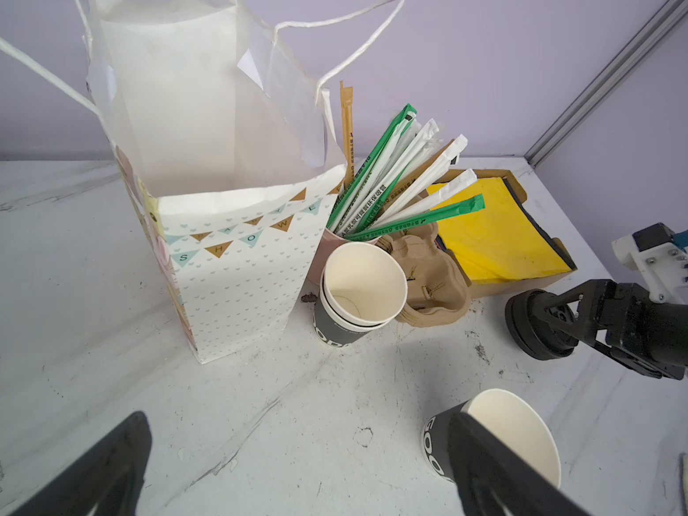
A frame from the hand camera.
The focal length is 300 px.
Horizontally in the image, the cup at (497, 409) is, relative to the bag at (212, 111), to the right.
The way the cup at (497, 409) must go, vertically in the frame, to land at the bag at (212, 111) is up.
